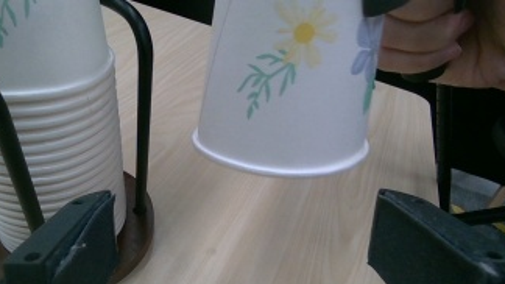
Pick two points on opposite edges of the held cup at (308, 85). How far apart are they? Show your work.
True span: about 5.7 cm
Edge pixels: (207, 74), (371, 93)
Apparent span = sqrt((371 - 207)^2 + (93 - 74)^2) = 165 px
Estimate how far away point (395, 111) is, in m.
0.42
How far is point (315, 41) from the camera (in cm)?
10.0
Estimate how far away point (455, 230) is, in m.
0.07
